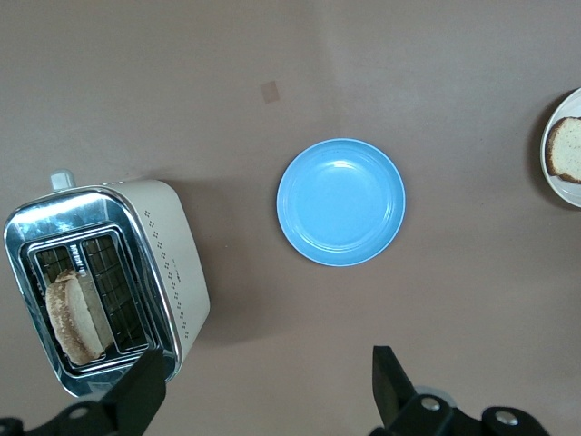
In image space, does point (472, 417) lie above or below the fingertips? below
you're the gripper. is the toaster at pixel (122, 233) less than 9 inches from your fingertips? no
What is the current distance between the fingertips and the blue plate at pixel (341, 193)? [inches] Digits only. 16.3
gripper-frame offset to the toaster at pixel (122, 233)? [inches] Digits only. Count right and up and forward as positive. -7.0, 1.2, 8.8
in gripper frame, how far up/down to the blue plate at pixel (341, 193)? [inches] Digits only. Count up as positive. 2.9
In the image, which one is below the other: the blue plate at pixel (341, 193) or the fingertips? the fingertips
